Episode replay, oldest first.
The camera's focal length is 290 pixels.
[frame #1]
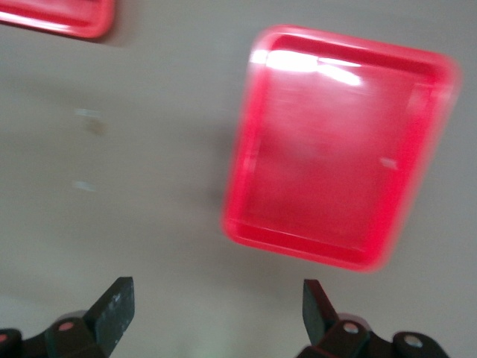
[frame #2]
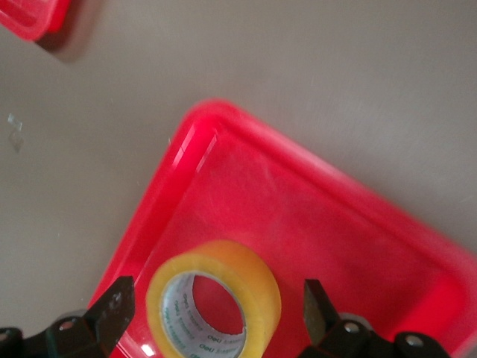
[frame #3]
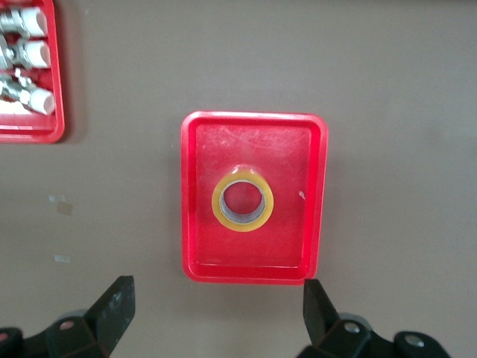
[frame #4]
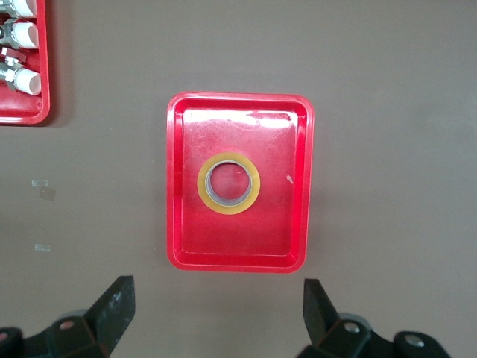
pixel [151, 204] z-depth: 22.5 inches
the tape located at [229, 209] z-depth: 20.4 inches
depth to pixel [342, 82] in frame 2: 9.3 inches
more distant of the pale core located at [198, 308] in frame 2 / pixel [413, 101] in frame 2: the pale core located at [198, 308] in frame 2
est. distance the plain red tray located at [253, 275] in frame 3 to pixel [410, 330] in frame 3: 14.7 inches
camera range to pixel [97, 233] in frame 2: 13.7 inches
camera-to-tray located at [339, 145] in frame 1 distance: 17.5 inches
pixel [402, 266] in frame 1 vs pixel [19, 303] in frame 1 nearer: pixel [402, 266] in frame 1
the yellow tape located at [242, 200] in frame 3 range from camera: 22.6 inches
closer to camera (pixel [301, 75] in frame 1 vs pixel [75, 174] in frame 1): pixel [301, 75] in frame 1
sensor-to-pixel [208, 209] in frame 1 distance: 19.8 inches
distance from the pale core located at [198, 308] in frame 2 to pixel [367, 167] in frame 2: 8.5 inches
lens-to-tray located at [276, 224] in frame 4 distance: 22.6 inches
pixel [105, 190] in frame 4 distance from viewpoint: 22.4 inches
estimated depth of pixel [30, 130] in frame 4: 21.9 inches
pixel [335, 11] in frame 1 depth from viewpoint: 15.5 inches
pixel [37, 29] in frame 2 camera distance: 12.9 inches
